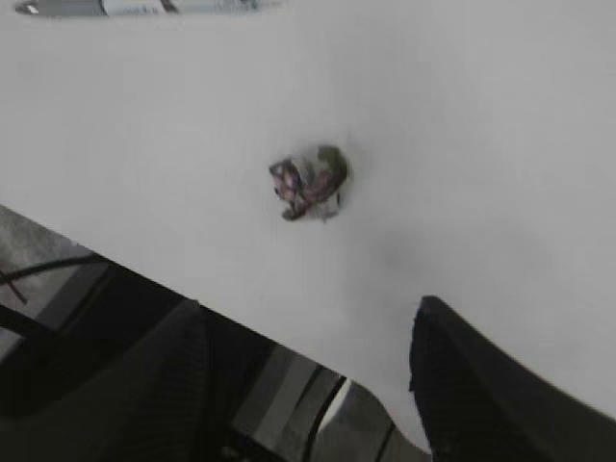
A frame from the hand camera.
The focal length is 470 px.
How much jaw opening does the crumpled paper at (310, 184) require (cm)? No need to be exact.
approximately 4 cm

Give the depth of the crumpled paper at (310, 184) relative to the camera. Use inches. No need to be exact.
approximately 10 in

